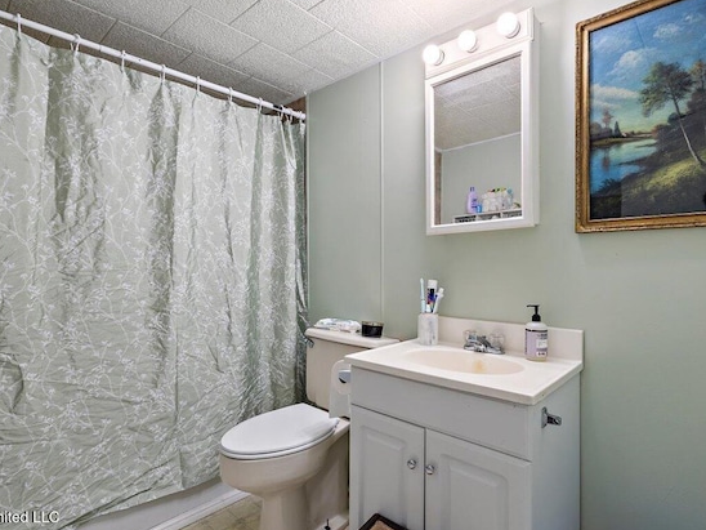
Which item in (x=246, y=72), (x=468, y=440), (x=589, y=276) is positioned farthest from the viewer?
(x=246, y=72)

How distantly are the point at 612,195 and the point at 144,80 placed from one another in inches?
74.0

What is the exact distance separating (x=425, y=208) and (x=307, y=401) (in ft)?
4.29

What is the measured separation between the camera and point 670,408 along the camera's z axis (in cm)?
113

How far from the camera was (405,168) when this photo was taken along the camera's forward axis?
177 centimetres

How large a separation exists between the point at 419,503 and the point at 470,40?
159 centimetres

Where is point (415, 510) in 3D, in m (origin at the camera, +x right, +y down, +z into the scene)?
(0.19, 0.74, 1.14)

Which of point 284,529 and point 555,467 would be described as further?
point 284,529

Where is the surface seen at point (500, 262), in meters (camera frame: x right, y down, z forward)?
(0.57, -0.01, 1.47)

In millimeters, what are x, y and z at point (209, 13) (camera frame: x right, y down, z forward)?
(-568, -997, 1527)

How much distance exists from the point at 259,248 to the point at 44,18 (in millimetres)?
1274

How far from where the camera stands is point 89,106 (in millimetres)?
1525

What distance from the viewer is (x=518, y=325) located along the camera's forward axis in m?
1.41

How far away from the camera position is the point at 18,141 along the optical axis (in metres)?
1.37

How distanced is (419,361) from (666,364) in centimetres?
76

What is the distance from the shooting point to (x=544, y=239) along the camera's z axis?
4.49ft

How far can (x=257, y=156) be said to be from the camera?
2056 mm

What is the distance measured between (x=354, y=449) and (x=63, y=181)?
147 centimetres

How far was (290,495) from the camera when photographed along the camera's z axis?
153cm

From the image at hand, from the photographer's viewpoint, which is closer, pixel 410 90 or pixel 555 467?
pixel 555 467

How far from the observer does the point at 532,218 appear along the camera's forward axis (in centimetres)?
133

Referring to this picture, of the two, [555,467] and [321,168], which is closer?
[555,467]

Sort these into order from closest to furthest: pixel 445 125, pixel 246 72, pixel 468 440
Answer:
pixel 468 440 < pixel 445 125 < pixel 246 72
